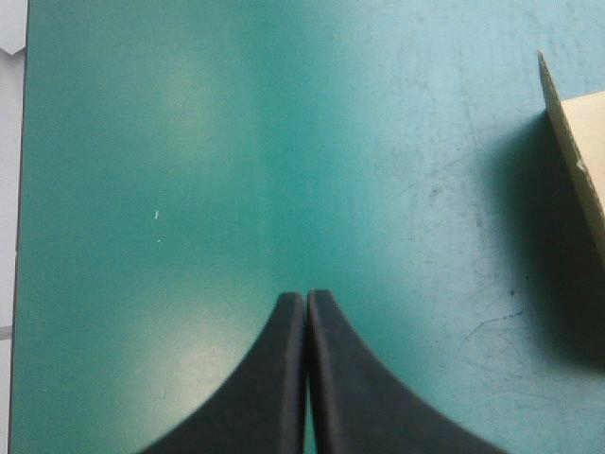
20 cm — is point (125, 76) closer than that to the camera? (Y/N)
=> N
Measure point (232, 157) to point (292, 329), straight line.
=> roughly 25.4 cm
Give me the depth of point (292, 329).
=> The depth is 9.5 cm.
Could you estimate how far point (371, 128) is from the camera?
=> Its depth is about 32.7 cm.
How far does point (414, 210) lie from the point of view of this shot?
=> I'd say 31.2 cm.
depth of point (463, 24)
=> Roughly 33.1 cm from the viewpoint.
